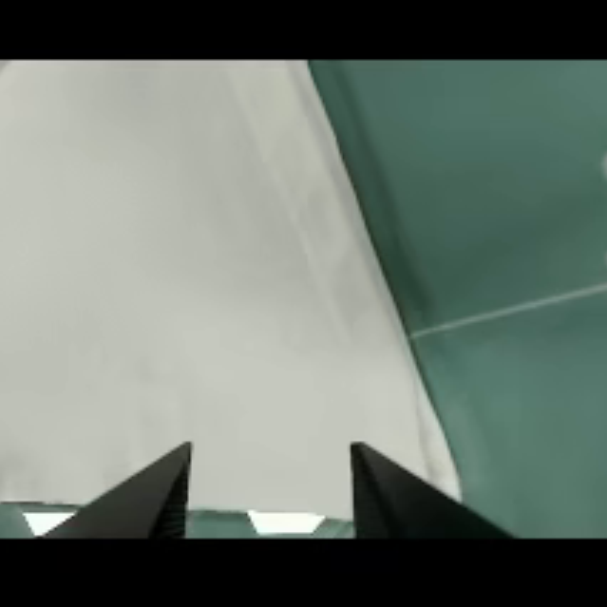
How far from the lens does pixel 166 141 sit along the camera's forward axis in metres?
0.228

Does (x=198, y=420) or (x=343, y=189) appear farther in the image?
(x=198, y=420)

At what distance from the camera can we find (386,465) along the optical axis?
0.572ft

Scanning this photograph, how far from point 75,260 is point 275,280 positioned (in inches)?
4.21

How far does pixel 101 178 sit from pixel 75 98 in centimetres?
3.0

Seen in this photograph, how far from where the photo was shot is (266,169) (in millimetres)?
210

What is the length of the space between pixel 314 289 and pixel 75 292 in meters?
0.130

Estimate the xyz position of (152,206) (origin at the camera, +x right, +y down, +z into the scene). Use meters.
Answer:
(-0.057, -0.036, 0.244)

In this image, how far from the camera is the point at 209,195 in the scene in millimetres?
227

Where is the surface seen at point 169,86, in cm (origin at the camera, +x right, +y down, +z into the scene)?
(-4.4, -7.2, 21.8)

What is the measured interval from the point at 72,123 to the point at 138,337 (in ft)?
0.299

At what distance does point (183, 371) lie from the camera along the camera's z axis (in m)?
0.275

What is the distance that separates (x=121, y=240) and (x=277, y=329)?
0.078m

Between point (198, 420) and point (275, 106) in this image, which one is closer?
point (275, 106)

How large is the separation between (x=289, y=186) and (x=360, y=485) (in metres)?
0.094

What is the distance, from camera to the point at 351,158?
0.194 meters

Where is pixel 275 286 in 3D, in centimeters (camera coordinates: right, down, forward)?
(-1.0, -0.6, 22.8)

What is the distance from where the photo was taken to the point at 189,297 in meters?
0.254

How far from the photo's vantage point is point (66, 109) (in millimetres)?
248

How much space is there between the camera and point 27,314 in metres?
0.319
